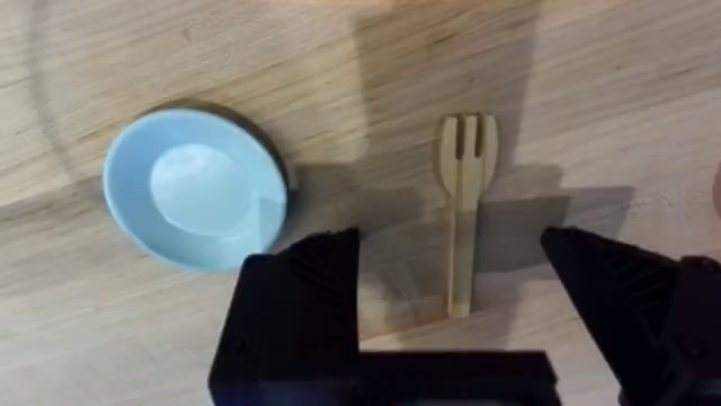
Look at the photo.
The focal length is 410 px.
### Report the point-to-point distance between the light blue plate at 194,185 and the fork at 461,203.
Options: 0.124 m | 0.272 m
0.124 m

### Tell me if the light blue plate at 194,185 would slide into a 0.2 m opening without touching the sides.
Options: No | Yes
Yes

